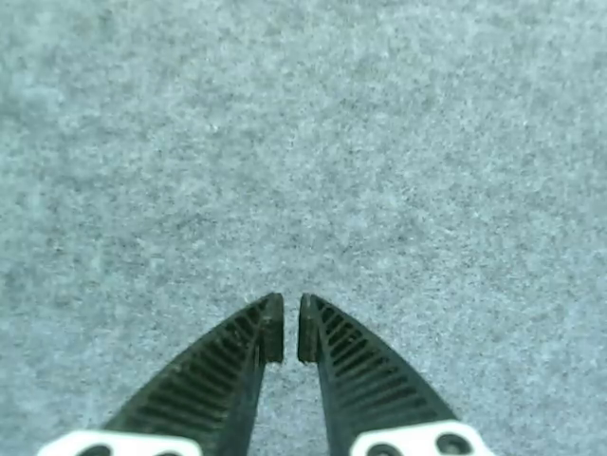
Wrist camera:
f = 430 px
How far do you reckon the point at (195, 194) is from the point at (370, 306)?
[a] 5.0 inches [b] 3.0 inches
[b] 3.0 inches
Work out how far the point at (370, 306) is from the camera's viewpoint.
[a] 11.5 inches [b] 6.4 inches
[b] 6.4 inches
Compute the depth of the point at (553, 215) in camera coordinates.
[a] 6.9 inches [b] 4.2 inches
[a] 6.9 inches
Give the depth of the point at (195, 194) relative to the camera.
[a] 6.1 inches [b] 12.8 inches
[a] 6.1 inches
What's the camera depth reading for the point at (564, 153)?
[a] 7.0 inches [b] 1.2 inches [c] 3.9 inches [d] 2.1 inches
[a] 7.0 inches
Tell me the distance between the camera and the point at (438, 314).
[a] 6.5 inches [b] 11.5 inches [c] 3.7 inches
[a] 6.5 inches
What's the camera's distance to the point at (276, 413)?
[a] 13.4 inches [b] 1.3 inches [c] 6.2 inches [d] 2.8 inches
[c] 6.2 inches
